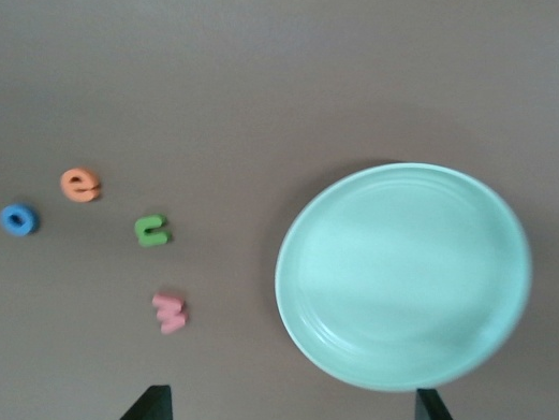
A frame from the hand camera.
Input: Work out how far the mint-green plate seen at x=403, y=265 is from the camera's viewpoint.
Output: The camera is 34.4 centimetres from the mint-green plate seen at x=403, y=265.
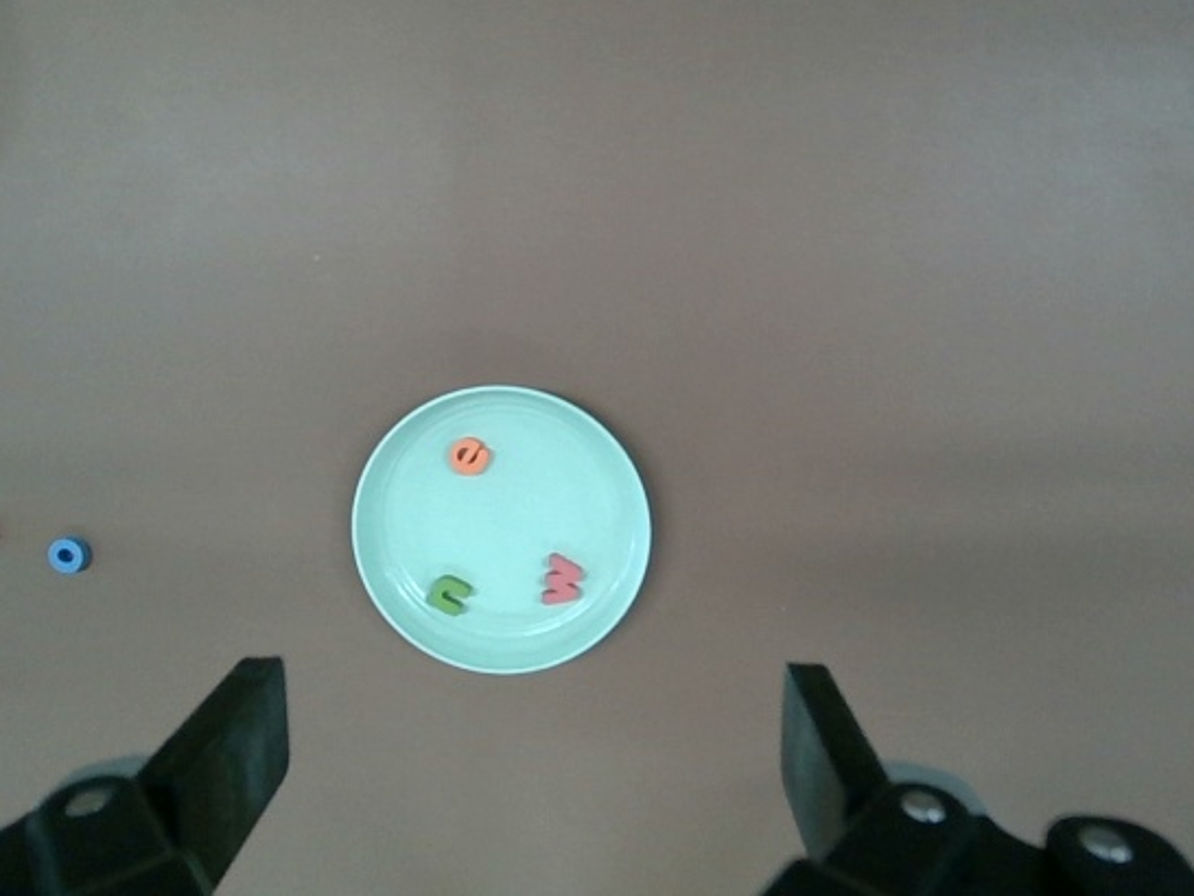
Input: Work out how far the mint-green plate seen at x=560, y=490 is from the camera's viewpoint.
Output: The camera is 57.6 centimetres from the mint-green plate seen at x=560, y=490.
